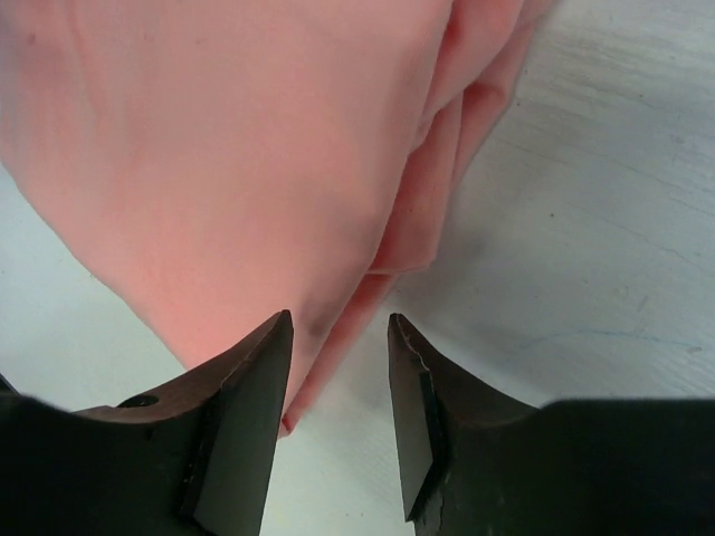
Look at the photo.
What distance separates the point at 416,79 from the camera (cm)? Approximately 11.4 cm.
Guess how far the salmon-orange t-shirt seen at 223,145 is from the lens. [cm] Close to 16.8 cm.
